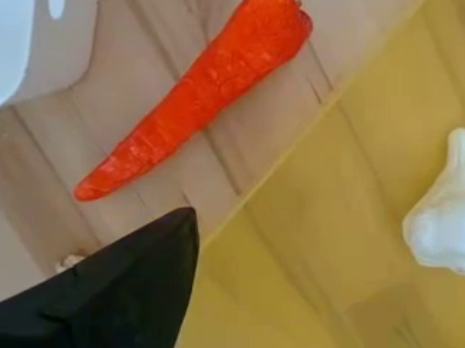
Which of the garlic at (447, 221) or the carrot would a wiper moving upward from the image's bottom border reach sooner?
The garlic.
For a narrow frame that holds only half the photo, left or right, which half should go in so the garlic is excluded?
Left.
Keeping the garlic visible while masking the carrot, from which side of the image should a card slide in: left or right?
Left.
